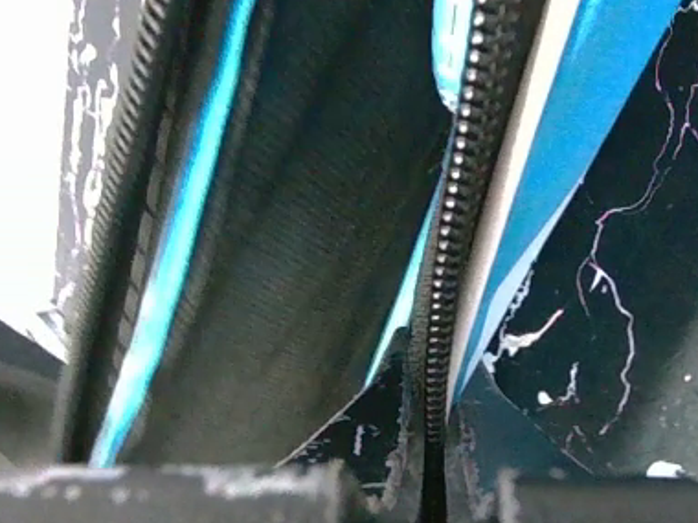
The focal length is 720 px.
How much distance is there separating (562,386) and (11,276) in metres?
0.564

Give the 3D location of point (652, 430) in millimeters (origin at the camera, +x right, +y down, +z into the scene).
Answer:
(113, 63, 256)

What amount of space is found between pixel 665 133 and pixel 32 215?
1.887 feet

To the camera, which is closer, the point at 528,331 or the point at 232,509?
the point at 232,509

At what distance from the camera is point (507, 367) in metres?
0.303

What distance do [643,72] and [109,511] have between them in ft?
0.819

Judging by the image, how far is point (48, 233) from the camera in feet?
2.183

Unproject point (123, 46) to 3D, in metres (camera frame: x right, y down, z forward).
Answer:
(-0.156, -0.151, 0.525)

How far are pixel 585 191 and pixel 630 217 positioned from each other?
0.070 ft

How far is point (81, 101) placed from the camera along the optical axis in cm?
58.0

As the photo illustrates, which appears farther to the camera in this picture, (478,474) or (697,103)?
(697,103)

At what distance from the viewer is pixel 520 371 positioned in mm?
299

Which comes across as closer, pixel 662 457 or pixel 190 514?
pixel 190 514

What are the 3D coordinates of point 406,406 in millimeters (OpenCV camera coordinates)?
(8, 20, 101)

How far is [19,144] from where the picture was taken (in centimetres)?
63.2

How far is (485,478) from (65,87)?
1.968ft

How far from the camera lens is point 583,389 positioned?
0.277 m

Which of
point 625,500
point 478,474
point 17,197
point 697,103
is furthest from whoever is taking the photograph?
point 17,197

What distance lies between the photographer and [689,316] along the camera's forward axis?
0.788 feet

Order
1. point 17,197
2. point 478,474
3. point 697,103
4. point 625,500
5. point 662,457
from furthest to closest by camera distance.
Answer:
point 17,197 → point 662,457 → point 697,103 → point 478,474 → point 625,500

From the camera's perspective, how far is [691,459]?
0.807 ft

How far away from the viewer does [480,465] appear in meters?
0.079
